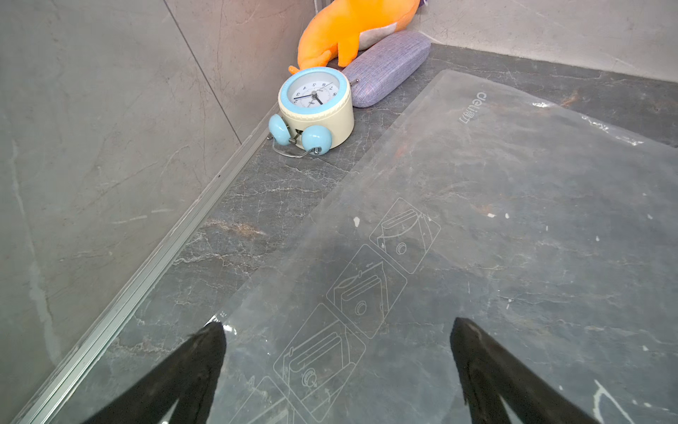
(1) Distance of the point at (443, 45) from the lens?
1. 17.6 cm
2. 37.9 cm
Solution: 2
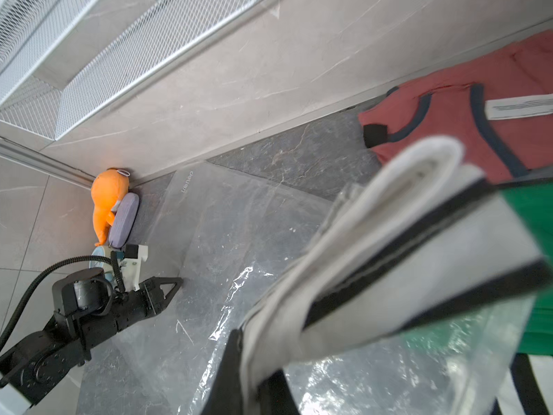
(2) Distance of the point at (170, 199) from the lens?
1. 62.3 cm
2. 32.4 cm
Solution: 1
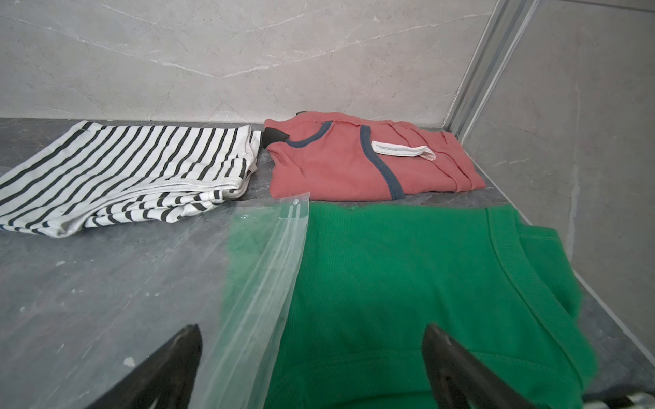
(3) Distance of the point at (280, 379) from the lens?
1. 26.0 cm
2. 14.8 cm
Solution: 2
